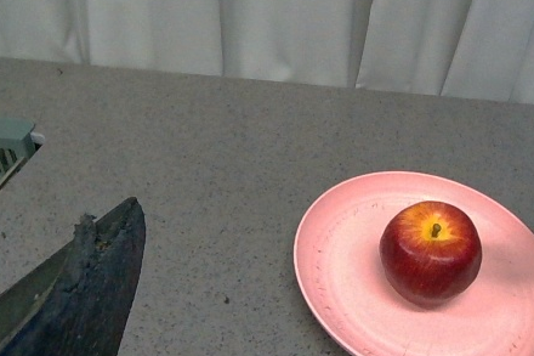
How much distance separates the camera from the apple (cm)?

37.8

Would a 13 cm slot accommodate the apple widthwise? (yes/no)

yes

